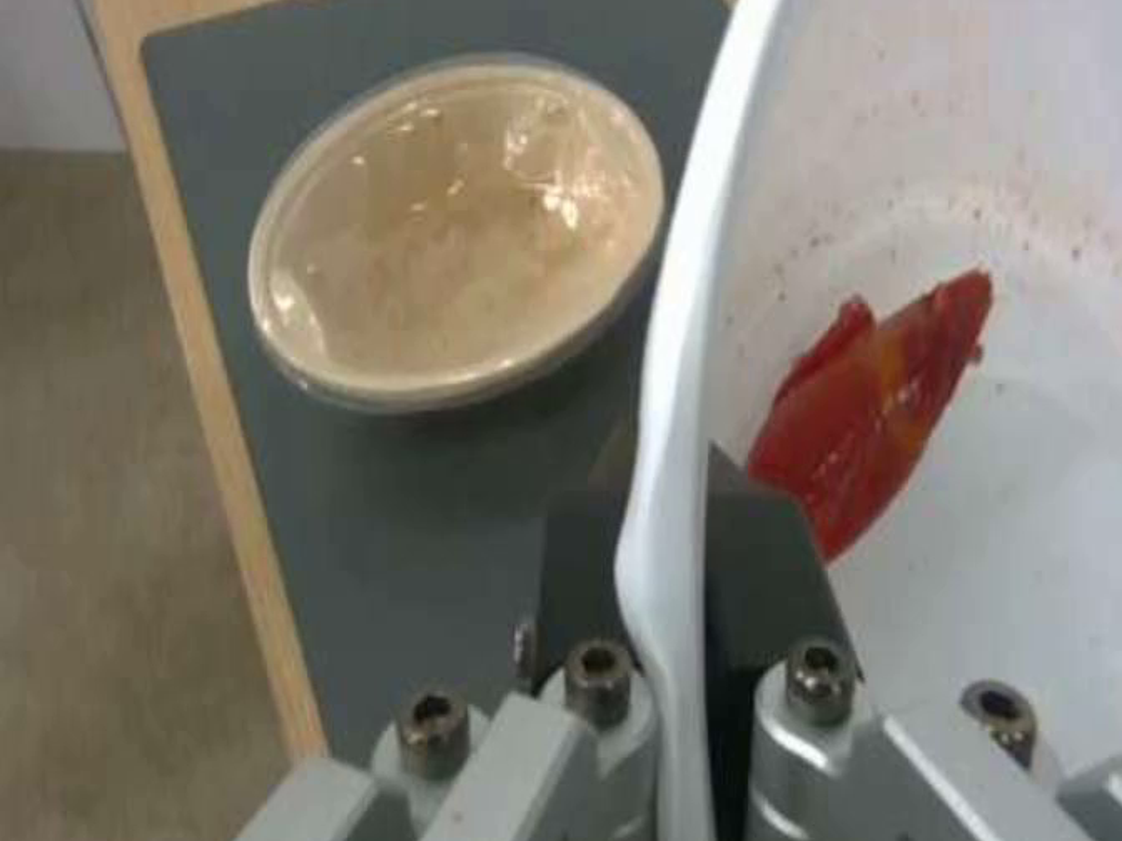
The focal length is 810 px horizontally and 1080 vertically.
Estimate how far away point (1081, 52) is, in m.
0.180
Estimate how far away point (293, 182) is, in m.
0.396
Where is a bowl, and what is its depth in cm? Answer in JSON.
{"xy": [463, 224], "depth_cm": 44.9}
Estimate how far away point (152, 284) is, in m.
1.347
